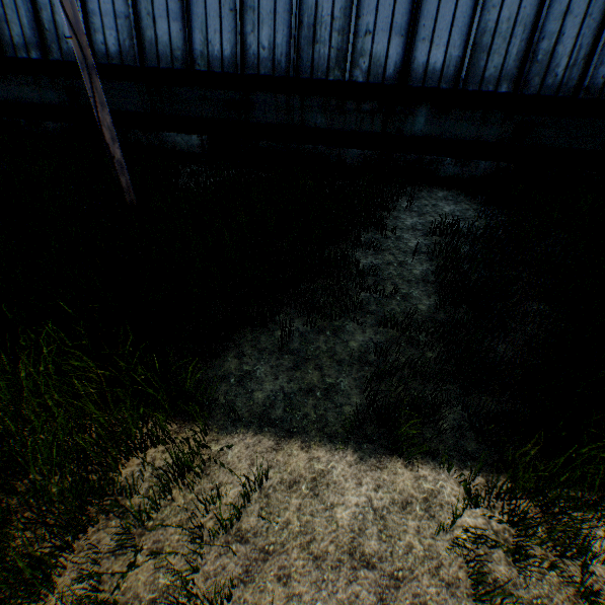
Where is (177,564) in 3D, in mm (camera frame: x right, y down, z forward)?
(-931, 1970, 2415)

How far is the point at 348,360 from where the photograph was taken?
403 cm

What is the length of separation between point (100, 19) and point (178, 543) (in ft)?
40.6

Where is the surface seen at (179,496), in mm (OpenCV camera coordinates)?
(-1050, 1667, 2782)

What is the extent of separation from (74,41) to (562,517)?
8.03 metres

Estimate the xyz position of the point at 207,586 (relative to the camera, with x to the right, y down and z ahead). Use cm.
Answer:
(-69, 205, 232)

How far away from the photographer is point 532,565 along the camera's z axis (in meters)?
2.28

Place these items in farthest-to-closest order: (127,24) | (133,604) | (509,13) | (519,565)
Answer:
(127,24) > (509,13) > (519,565) > (133,604)

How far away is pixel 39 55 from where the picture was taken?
31.8 ft

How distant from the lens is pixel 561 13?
7478 millimetres

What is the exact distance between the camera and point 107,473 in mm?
2735

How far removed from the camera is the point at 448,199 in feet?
27.6

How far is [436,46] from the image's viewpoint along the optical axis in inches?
319

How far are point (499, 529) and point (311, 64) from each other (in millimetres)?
10266

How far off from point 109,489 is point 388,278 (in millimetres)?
4583

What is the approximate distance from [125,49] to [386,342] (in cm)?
1093

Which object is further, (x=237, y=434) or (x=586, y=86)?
(x=586, y=86)

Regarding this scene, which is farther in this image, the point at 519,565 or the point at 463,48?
the point at 463,48

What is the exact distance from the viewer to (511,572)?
241cm

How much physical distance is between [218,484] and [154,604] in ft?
2.75

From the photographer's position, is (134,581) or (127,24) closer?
(134,581)

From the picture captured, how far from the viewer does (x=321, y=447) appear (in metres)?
3.15

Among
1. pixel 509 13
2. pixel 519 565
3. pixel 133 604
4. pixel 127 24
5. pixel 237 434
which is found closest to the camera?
pixel 133 604
